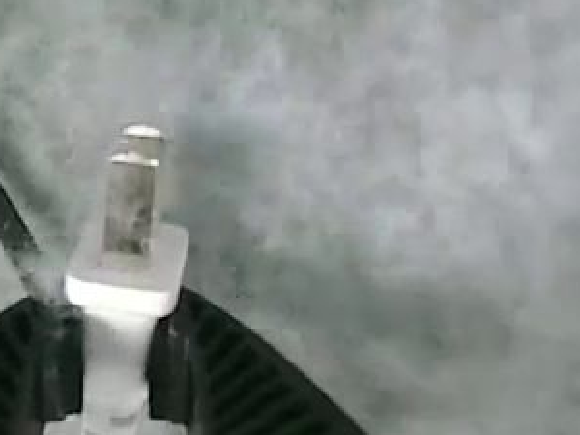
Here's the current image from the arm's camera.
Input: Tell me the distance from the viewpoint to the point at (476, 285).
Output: 6.0 inches.
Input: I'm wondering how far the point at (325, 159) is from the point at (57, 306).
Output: 1.9 inches.
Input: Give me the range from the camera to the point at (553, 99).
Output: 5.3 inches.
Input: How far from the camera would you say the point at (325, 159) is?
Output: 5.4 inches.
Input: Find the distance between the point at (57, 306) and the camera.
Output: 4.8 inches.
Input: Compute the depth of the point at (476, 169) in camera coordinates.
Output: 5.5 inches.
